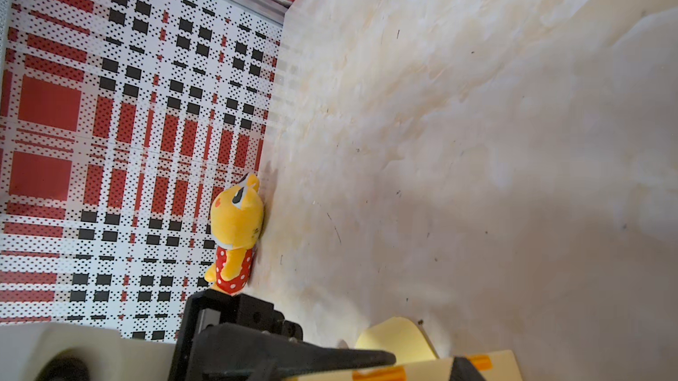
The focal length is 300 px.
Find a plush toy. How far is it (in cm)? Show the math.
Position in the image: (238, 207)
Edges: (211, 231), (258, 236)
Span in the image = sqrt((258 - 211)**2 + (236 - 231)**2) = 47 px
Actual span ~ 7.4 cm
Distance = focal length * actual span / span in the image = 300 * 7.4 / 47 = 47.2 cm
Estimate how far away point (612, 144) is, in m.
0.113
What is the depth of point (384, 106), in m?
0.249
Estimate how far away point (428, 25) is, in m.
0.215
